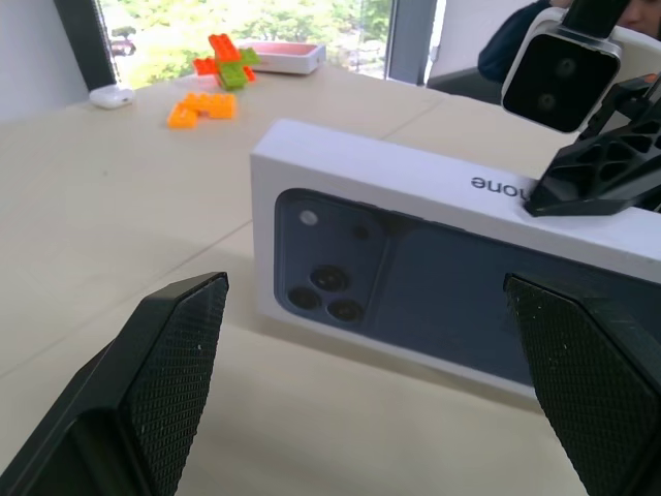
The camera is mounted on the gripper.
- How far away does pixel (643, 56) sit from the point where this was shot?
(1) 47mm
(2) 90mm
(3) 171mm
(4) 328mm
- 3
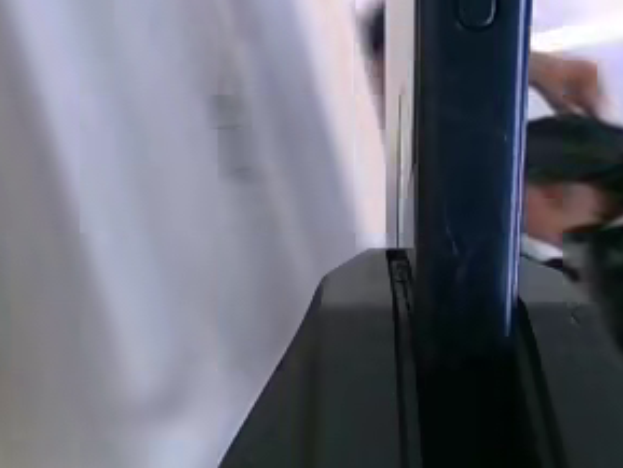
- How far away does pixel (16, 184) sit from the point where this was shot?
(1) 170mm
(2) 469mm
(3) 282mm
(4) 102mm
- 1
